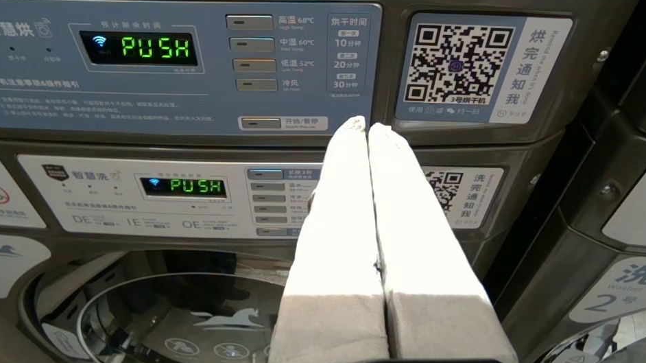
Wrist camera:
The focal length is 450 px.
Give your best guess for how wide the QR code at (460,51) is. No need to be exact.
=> 61 mm.
